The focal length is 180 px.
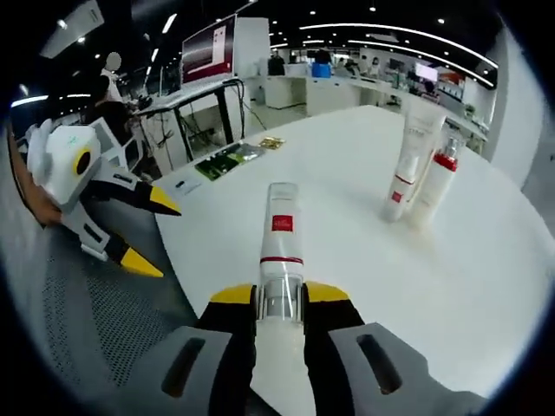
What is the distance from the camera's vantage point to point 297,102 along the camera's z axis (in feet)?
11.14

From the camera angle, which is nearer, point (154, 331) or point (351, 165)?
point (154, 331)

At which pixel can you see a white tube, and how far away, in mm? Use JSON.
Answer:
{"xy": [417, 144], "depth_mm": 183}

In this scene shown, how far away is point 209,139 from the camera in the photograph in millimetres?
1971

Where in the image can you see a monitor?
(208, 48)

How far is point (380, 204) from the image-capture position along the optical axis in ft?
0.96

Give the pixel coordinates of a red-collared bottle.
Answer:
[437,189]

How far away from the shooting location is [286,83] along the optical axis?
2.98 meters

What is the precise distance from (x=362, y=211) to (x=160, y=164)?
71.34 inches

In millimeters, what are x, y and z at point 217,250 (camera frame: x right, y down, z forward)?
(-87, 64, 242)

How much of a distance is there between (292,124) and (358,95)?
8.479 feet

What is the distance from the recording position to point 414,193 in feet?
0.73

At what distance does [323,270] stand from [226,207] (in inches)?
7.39

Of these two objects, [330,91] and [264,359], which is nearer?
[264,359]

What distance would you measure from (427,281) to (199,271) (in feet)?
1.04

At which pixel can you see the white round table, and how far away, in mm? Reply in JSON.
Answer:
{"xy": [346, 260], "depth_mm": 220}

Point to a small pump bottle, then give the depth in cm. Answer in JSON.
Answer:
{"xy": [397, 198], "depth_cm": 21.7}

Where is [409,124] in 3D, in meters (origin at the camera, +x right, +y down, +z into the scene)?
(0.173, -0.107, 0.181)

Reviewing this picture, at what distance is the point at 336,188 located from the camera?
32.7 cm

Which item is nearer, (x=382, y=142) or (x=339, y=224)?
(x=339, y=224)

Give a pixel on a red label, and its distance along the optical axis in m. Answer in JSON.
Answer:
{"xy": [282, 223], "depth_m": 0.139}

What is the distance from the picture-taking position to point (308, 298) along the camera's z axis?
8.8cm

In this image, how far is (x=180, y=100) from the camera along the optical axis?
1.165 feet
